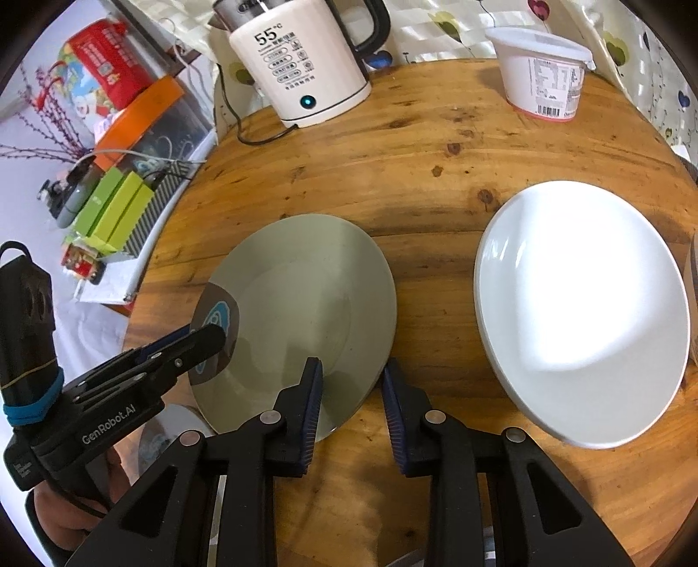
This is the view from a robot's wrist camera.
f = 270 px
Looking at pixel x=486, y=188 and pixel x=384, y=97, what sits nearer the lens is pixel x=486, y=188.
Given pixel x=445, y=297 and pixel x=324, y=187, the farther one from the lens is pixel x=324, y=187.
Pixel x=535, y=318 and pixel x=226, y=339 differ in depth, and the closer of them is pixel x=535, y=318.
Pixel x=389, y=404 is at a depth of 9.5 centimetres.
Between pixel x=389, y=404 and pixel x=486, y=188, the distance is 16.7 centimetres.
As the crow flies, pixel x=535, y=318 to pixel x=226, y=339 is 17.9 centimetres.
